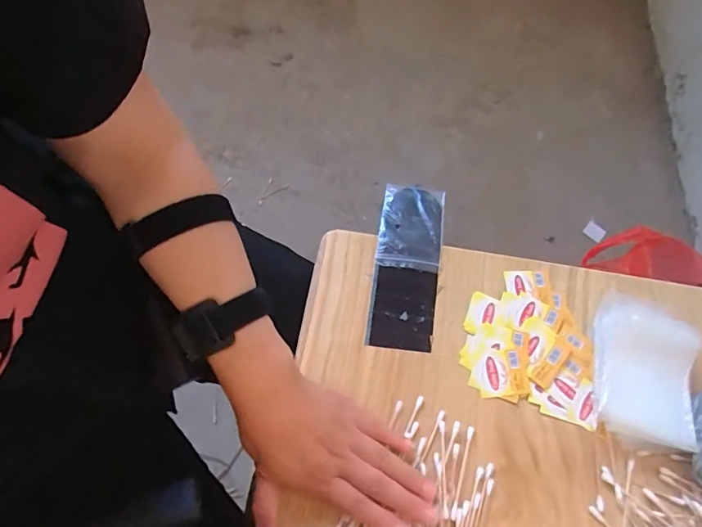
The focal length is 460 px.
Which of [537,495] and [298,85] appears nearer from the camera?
[537,495]

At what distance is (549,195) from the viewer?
115.3cm

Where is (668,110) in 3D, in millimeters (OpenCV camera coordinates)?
(867, -419, 1257)

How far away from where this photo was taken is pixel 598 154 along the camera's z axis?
4.268 ft

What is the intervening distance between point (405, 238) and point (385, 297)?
6.5 centimetres

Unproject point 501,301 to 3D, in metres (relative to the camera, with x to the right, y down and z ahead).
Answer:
(0.143, 0.036, 0.436)

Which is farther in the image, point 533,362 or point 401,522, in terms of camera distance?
point 533,362

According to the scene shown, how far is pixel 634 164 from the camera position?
126.7 cm

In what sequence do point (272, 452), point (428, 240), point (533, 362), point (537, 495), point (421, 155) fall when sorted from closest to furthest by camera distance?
1. point (272, 452)
2. point (537, 495)
3. point (533, 362)
4. point (428, 240)
5. point (421, 155)

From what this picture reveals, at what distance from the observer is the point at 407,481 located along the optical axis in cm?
35.3

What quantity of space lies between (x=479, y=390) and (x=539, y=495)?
0.090 meters

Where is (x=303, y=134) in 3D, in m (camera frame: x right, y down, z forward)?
(-0.134, -0.368, 1.314)

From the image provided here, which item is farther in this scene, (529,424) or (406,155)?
(406,155)

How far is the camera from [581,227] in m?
1.116

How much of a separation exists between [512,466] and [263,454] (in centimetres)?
20.2

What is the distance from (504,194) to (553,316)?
0.811m

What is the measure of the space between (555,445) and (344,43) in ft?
4.727

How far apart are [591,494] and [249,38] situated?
1517mm

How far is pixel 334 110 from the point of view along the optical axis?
131.1cm

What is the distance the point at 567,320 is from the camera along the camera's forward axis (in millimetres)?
427

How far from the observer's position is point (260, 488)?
1.123ft

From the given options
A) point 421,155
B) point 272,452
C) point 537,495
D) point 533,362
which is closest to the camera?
point 272,452

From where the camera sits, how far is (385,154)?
1221mm
